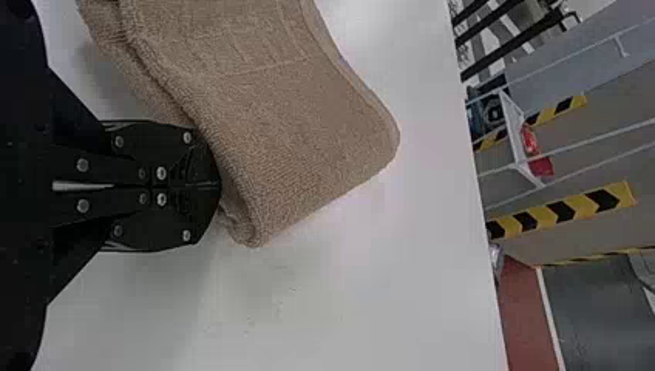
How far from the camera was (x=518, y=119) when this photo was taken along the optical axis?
1963 millimetres

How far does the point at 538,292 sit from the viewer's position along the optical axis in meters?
2.449

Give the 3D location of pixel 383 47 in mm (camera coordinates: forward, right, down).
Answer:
(451, 69, -185)

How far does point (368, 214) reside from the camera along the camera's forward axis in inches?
11.94

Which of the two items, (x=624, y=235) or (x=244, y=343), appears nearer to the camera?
(x=244, y=343)

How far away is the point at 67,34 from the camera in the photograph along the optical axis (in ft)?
0.631

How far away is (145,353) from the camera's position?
0.520 feet

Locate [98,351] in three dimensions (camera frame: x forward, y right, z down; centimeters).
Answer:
(14.9, -10.5, 7.5)

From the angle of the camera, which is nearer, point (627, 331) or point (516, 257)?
point (516, 257)

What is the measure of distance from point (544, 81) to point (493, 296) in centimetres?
222.4

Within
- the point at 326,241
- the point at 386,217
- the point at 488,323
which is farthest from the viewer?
the point at 488,323

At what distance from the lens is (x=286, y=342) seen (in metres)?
0.208

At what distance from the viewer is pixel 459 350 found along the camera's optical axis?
31.5cm

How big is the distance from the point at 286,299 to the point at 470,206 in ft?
0.993

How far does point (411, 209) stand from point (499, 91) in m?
1.887

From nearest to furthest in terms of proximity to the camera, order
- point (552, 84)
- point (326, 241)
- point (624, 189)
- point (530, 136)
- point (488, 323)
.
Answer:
point (326, 241) < point (488, 323) < point (624, 189) < point (530, 136) < point (552, 84)

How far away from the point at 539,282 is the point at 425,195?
2.709 meters

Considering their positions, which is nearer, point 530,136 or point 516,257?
point 530,136

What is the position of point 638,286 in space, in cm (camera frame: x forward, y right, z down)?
(449.4, 413.1, 138.5)

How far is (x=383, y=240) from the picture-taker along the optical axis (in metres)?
0.304

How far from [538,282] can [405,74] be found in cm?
267.8

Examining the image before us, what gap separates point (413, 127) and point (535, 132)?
2.035 m

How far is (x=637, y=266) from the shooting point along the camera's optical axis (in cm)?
484.8
